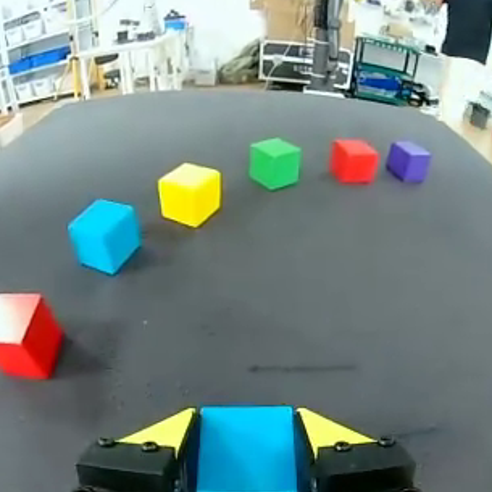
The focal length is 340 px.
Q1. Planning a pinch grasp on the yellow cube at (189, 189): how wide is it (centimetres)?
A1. About 4.1 centimetres

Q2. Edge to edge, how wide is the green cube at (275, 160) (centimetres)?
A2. About 3.9 centimetres

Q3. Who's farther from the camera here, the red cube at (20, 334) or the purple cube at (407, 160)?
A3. The purple cube

